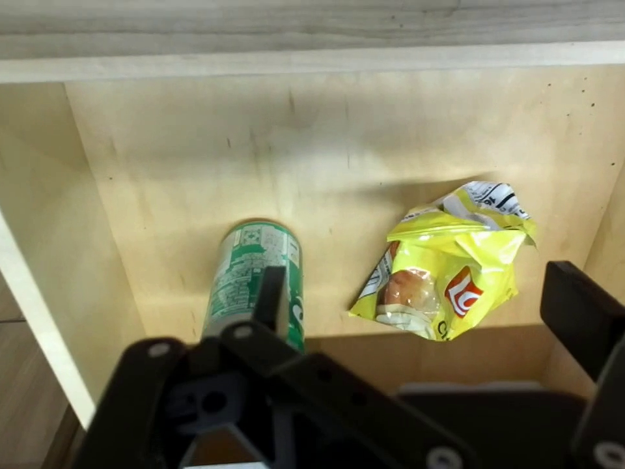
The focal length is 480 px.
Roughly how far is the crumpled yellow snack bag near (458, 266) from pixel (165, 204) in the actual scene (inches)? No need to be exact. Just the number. 7
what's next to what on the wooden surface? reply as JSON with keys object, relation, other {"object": "green can", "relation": "left of", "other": "yellow snack bag"}
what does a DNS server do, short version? It translates domain names into IP addresses so computers can find each other.
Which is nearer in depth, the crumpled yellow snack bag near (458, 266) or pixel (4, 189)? pixel (4, 189)
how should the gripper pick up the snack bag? Pinch a loose fold of the wrapper gently so whatever is inside doesn't get crushed.
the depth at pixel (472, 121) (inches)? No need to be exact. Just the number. 11
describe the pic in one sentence A black gripper reaches into a light wooden compartment holding a green and white can and a crumpled yellow snack bag.
